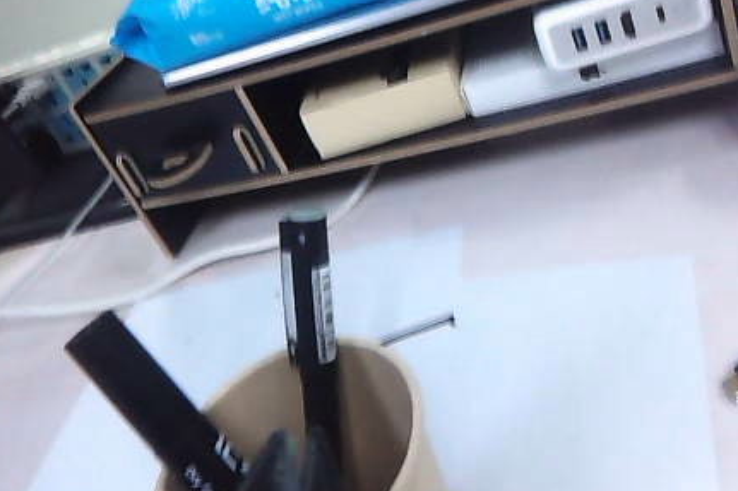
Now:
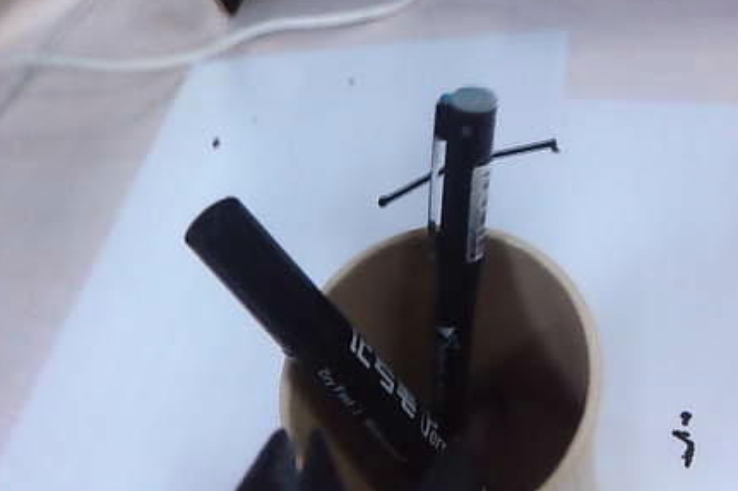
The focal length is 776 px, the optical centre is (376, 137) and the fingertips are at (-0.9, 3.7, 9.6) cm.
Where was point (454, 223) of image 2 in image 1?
[305, 330]
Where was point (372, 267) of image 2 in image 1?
[244, 391]
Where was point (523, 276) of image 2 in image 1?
[378, 381]
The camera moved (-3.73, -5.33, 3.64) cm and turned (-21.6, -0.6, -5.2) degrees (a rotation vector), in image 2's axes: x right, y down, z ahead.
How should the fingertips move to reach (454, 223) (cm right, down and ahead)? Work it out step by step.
In image 1: (305, 330)
Lens distortion: small
Without the rotation = (305, 330) rotated by (21.6, 0.6, 5.2) degrees = (311, 27)
Parallax in y = 27 - 223 = -196 px
Pixels from centre = 27 - 137 = -110 px
Depth = (focal length * move down - pixels from centre * move ahead) / parallax = (776 * (-5.33) - (-110) * 3.64) / (-196) = (-4136.08 - (-400.4)) / (-196) = -3735.68 / (-196) = 19.1 cm
Right of the camera = (x - centre x) * depth / focal length = (454 - 376) * 19.1 / 776 = 1.9 cm
Down from the camera = (y - centre y) * depth / focal length = (223 - 137) * 19.1 / 776 = 2.1 cm
Offset = (right, down, depth) - fingertips = (1.9, 2.1, 19.1) - (-0.9, 3.7, 9.6) = (2.8, -1.6, 9.5) cm
Between the fingers? no
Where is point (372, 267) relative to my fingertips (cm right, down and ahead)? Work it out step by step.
In image 1: (244, 391)
Lens distortion: small
Without the rotation = (244, 391) rotated by (21.6, 0.6, 5.2) degrees = (250, 78)
Parallax in y = 78 - 267 = -189 px
Pixels from centre = 78 - 137 = -59 px
Depth = (focal length * move down - pixels from centre * move ahead) / parallax = (776 * (-5.33) - (-59) * 3.64) / (-189) = (-4136.08 - (-214.76)) / (-189) = -3921.32 / (-189) = 20.7 cm
Right of the camera = (x - centre x) * depth / focal length = (372 - 376) * 20.7 / 776 = -0.1 cm
Down from the camera = (y - centre y) * depth / focal length = (267 - 137) * 20.7 / 776 = 3.5 cm
Offset = (right, down, depth) - fingertips = (-0.1, 3.5, 20.7) - (-0.9, 3.7, 9.6) = (0.8, -0.2, 11.1) cm
Between the fingers? no
